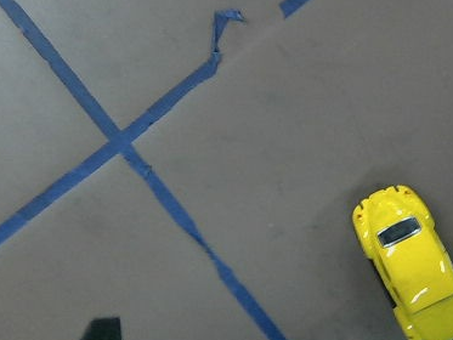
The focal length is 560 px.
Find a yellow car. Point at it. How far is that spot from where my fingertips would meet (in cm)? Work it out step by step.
Where the fingertips would meet: at (291, 332), depth ≈ 16.0 cm
Yellow car: at (434, 304), depth ≈ 33.9 cm
Forward = object depth - fingertip depth = 33.9 - 16.0 = 17.9 cm
Right of the fingertips ≈ 9.8 cm
Down from the fingertips ≈ 5.0 cm
Total distance = sqrt(forward^2 + right^2 + down^2) = sqrt(17.9^2 + 9.8^2 + 5.0^2) = 21.0 cm
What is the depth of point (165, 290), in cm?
37.8
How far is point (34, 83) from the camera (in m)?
0.368
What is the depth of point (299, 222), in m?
0.372
